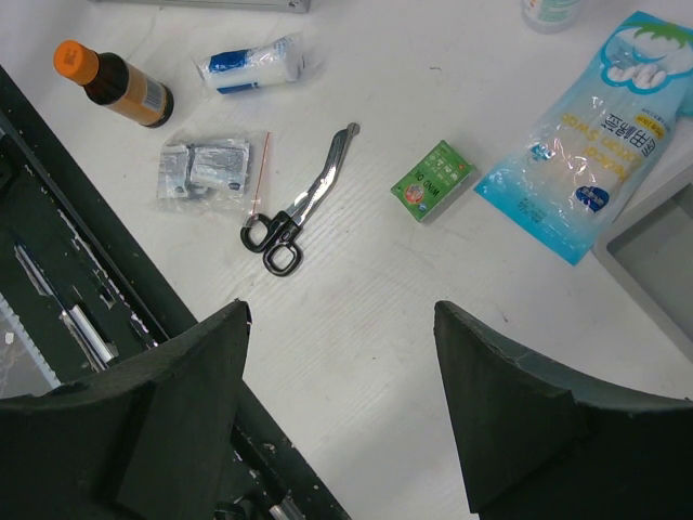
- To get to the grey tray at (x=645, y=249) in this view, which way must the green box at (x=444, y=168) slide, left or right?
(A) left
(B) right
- (B) right
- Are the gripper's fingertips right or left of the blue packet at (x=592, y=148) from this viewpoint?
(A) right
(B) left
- (B) left
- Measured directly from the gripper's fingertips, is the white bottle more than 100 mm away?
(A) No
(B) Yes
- (B) Yes
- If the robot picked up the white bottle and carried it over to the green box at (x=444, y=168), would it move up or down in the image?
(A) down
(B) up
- (A) down
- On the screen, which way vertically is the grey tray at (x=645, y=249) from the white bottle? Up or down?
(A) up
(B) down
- (B) down
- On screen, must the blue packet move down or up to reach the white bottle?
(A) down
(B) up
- (B) up
